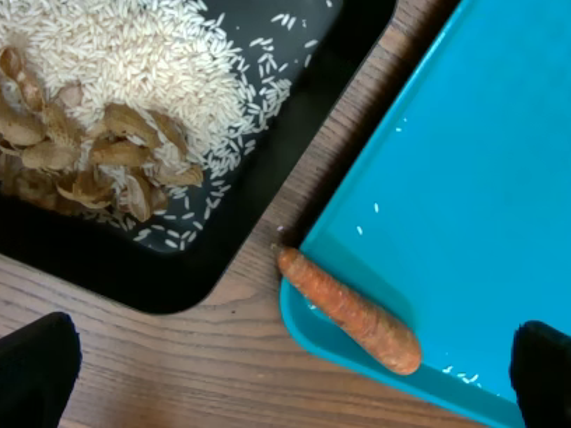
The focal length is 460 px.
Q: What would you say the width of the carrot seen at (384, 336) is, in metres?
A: 0.018 metres.
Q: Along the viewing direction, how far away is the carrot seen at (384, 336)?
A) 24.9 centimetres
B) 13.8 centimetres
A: A
